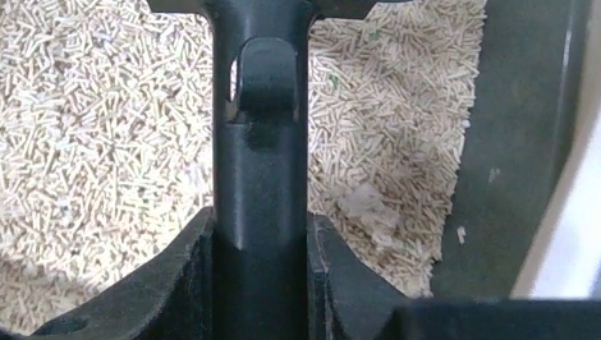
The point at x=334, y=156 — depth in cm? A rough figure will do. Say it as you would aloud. Twenty-three centimetres.
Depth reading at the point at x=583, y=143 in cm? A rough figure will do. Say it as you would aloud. Fifteen centimetres.
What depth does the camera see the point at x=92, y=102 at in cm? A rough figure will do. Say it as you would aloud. Twenty-one centimetres.
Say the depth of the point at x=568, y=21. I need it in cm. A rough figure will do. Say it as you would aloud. Twenty centimetres.
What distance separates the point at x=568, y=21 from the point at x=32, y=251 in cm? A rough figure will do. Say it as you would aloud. Twenty-one centimetres.
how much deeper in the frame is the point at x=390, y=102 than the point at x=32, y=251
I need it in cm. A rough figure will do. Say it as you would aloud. Three centimetres.
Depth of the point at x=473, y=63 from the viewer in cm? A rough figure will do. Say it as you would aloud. Twenty-four centimetres.
